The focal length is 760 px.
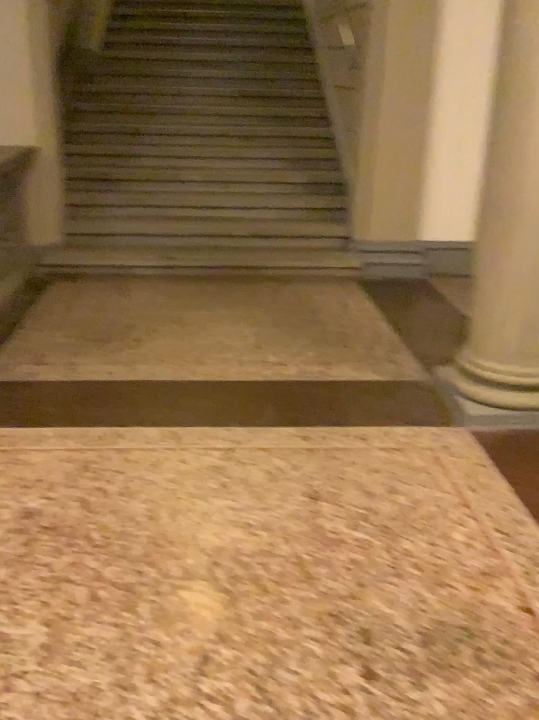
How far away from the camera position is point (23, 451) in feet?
9.35

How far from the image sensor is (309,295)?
490 centimetres

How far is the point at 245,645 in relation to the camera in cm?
195

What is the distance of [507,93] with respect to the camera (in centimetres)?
299

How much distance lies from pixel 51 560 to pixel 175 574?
1.23ft

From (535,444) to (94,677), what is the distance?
1.99 meters

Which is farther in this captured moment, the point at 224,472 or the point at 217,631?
the point at 224,472

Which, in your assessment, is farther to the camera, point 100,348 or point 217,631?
point 100,348

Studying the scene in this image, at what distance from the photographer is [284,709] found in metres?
1.77

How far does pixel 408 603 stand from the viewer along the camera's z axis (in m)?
2.14

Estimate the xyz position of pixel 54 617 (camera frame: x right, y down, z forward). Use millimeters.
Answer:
(-572, 685, 2011)

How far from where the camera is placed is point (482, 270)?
322 cm

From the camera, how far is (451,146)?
3.15 metres

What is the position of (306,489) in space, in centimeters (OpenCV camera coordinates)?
(13, 46, 269)

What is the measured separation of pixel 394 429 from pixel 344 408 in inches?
10.5

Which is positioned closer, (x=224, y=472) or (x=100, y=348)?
(x=224, y=472)

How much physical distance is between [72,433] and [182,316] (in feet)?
5.20

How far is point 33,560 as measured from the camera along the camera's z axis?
223 cm

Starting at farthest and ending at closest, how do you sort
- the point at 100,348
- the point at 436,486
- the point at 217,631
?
the point at 100,348 > the point at 436,486 > the point at 217,631

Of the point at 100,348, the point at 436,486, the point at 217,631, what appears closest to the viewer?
the point at 217,631

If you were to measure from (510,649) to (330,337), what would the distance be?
234 centimetres

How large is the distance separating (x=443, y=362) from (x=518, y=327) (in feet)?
1.92

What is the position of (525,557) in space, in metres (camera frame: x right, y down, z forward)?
(0.79, 0.60, 2.36)
